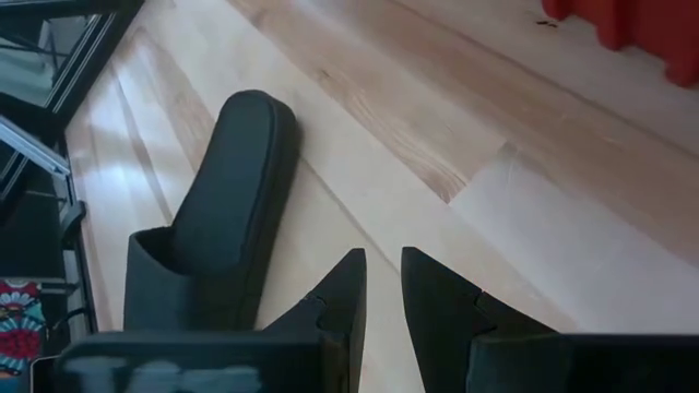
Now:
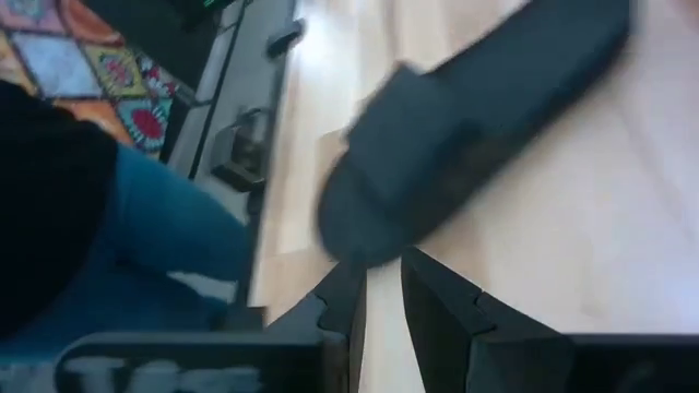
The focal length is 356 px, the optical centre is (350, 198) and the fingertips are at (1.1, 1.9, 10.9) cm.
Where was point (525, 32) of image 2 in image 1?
[223, 153]
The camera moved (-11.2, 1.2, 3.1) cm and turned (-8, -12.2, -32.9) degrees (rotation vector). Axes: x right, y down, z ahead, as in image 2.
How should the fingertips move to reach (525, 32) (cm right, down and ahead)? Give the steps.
In image 1: (223, 153)
Lens distortion: small
Corrected for the turn = (223, 153) rotated by (8, 12.2, 32.9) degrees = (354, 65)
Disparity in x = 354 − 525 = -171 px
Pixels from centre = 354 − 350 = 4 px
Depth = (focal length × move right − pixels from centre × move ahead) / disparity = (356 × (-11.2) − 4 × 3.1) / (-171) = (-3987.2 − 12.4) / (-171) = -3999.6 / (-171) = 23.4 cm
Right of the camera ≈ 11.7 cm
Down from the camera ≈ -11.1 cm
Offset = (right, down, depth) − fingertips = (11.7, -11.1, 23.4) − (1.1, 1.9, 10.9) = (10.6, -13.0, 12.5) cm
Between the fingers? no
